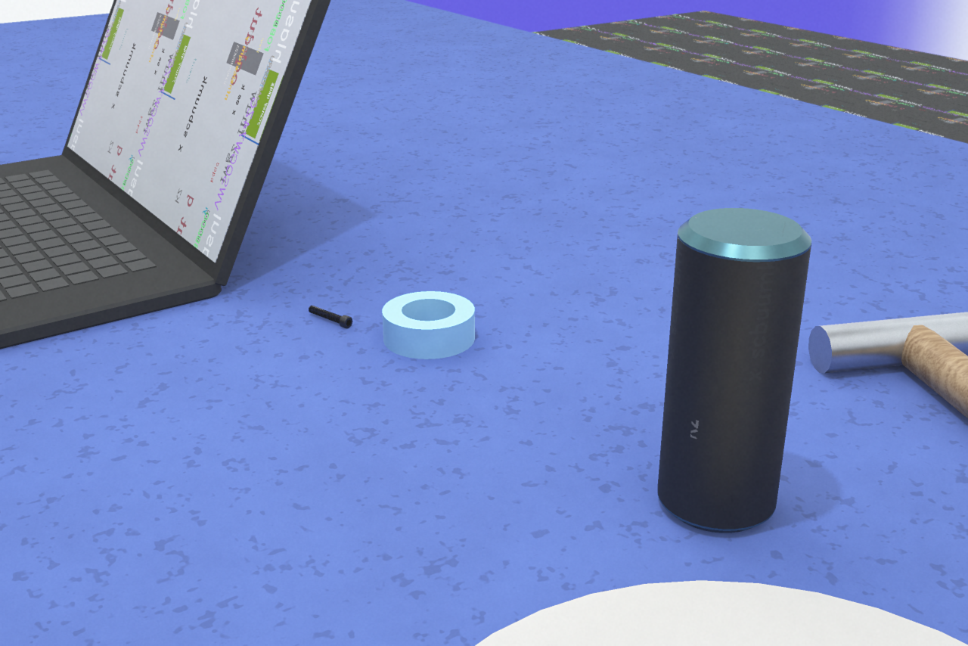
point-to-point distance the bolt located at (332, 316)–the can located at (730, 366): 302 millimeters
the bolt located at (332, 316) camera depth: 670 millimeters
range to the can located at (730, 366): 438 millimeters
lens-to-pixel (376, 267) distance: 757 millimeters
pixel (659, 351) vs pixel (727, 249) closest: pixel (727, 249)
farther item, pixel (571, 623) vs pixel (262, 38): pixel (262, 38)
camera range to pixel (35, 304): 670 millimeters
